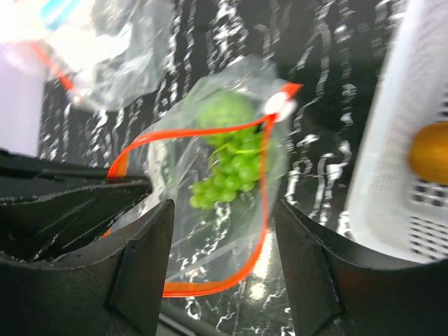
In the pointing direction, the distance still to close between the jaws and the basket seen at (397, 210) is two inches.
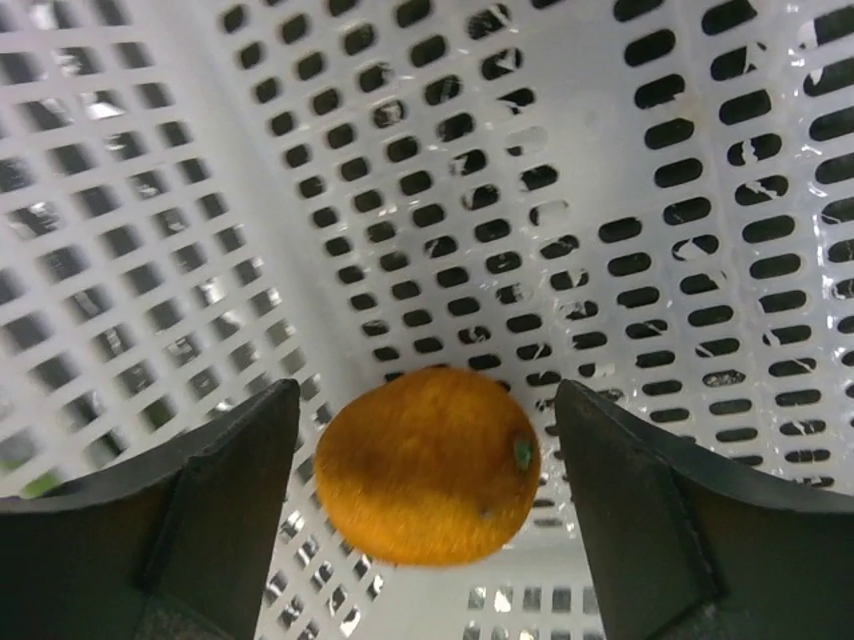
In the pointing direction, the distance still to close between the jaws and the basket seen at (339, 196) is two inches.
